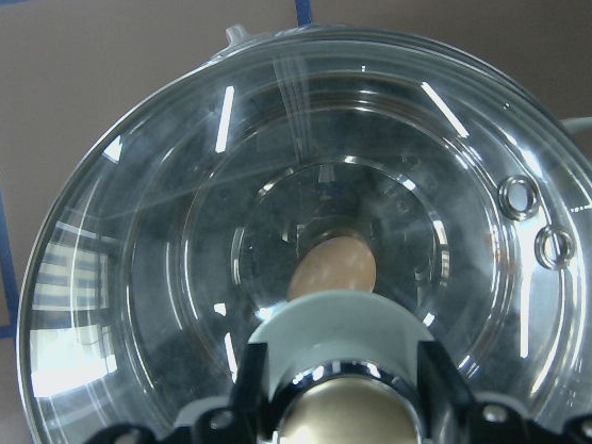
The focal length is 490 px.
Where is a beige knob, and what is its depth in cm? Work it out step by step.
Pixel: (341, 263)
Opposite edges: (296, 270), (374, 261)
Apparent size = √((374 - 296)² + (270 - 261)²) = 79 px
Physical size ≈ 4.6 cm
Depth = focal length · physical size / apparent size = 490 · 4.6 / 79 = 28.5 cm
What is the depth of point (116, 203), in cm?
21.5
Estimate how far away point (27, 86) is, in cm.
34.5
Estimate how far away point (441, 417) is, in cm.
12.0
